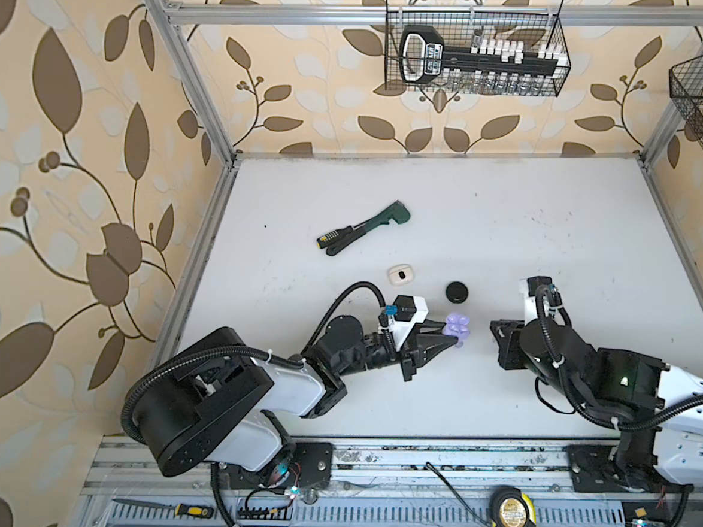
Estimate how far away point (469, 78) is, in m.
0.879
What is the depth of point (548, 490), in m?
0.736
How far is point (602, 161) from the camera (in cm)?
121.0
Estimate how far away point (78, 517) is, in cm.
71.5
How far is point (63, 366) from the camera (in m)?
0.694
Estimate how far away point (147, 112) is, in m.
0.906
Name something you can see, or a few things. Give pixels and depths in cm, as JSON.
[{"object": "cream earbud charging case", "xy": [402, 273], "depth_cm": 96.5}, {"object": "black round charging case", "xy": [455, 293], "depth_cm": 95.0}, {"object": "green black rivet tool", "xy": [397, 212], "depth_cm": 109.0}, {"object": "small yellow handled screwdriver", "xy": [188, 511], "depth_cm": 70.5}, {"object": "aluminium base rail", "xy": [327, 485], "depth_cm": 73.0}, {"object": "black socket set holder", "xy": [424, 58], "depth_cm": 85.6}]
